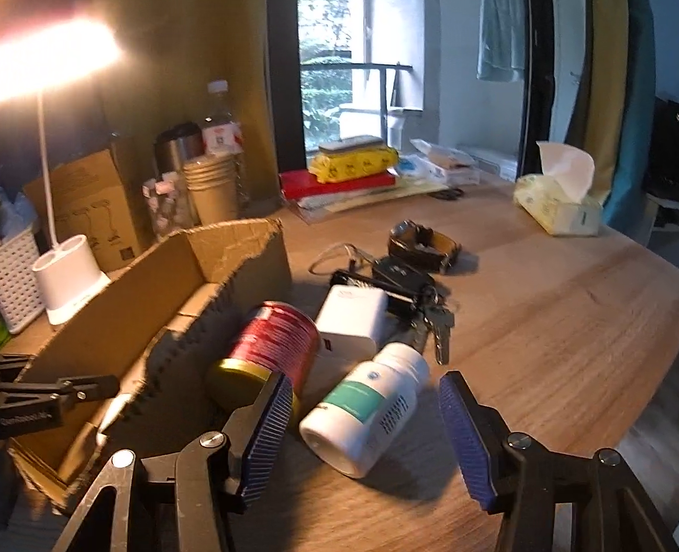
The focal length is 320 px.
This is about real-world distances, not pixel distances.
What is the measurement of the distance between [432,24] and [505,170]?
121.0 centimetres

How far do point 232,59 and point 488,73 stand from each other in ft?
5.61

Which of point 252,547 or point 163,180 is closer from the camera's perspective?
point 252,547

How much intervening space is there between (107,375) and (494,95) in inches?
105.43

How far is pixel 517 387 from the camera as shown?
187 millimetres

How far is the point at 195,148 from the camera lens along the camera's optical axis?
0.45 m

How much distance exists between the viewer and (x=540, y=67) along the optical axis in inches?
29.15

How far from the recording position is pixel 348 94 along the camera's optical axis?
2319 mm

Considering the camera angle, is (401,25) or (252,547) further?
(401,25)

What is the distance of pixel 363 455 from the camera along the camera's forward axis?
136mm

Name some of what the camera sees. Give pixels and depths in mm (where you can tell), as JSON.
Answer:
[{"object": "tissue pack", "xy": [558, 207], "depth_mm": 342}, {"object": "watch", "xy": [422, 246]}, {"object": "white pill bottle", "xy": [365, 406], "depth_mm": 148}, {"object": "box", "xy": [124, 317], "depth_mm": 233}, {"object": "red can", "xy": [276, 343], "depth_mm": 178}, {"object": "white charger block", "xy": [352, 322], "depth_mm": 223}]

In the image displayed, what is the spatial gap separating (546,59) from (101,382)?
1.29m

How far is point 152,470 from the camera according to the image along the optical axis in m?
0.07

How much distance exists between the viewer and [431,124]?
2.15 meters

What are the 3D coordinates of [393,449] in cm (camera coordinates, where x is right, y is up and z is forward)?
(3.0, -9.9, 16.5)

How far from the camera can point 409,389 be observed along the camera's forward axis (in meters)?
0.16

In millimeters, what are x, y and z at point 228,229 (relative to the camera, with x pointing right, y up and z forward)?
(-107, 45, 295)

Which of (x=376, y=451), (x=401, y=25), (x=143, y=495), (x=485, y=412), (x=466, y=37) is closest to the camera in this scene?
(x=143, y=495)
